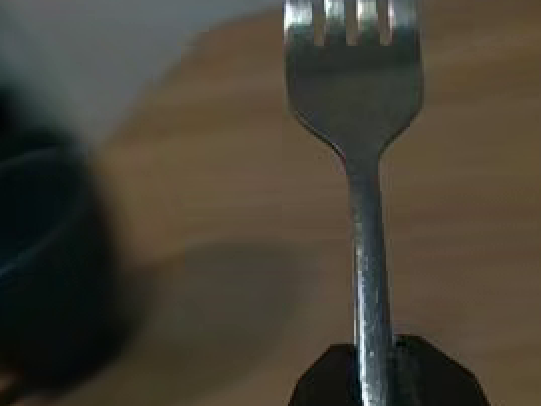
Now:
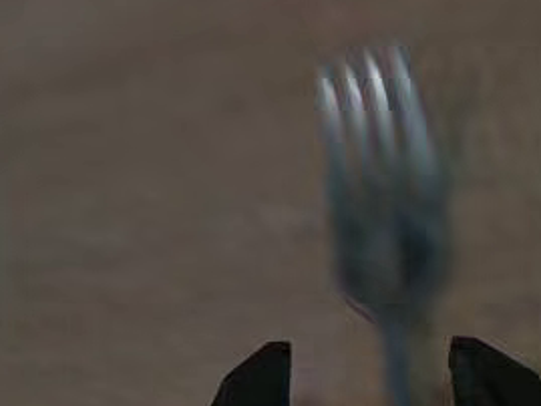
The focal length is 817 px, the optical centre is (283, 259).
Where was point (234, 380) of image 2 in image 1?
on the gripper
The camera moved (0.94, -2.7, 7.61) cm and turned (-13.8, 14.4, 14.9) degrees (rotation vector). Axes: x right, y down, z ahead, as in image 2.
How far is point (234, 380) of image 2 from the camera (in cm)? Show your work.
Same point in image 1: it moves with the camera, so can't triangulate
Depth by eye ≈ 9.7 cm
